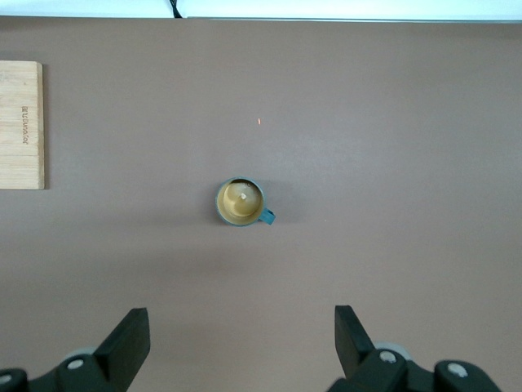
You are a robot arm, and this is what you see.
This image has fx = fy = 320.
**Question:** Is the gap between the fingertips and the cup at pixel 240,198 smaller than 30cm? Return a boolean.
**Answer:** False

